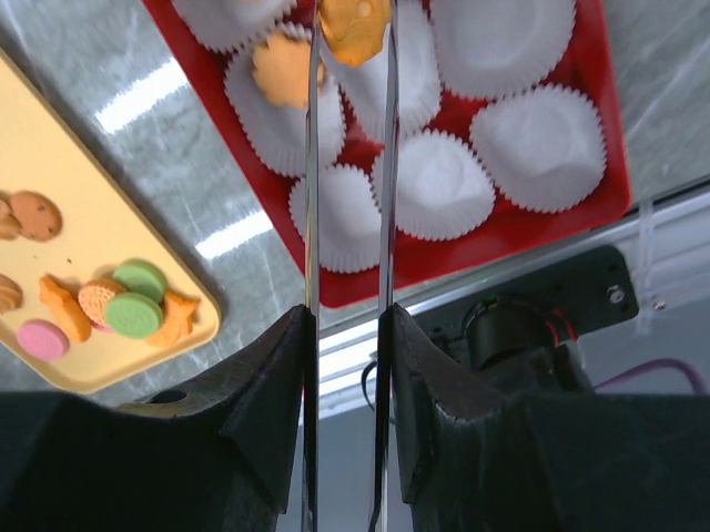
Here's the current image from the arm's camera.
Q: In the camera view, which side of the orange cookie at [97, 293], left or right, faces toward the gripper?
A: right
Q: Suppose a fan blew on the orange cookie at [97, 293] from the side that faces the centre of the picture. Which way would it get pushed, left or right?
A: left
